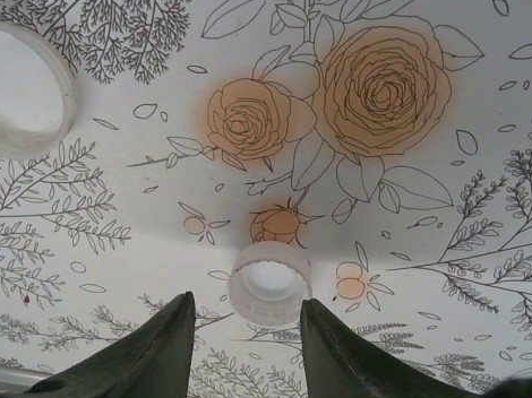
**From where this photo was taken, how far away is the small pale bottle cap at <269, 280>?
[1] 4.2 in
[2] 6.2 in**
2

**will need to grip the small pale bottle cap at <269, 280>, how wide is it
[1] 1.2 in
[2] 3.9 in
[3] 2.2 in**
1

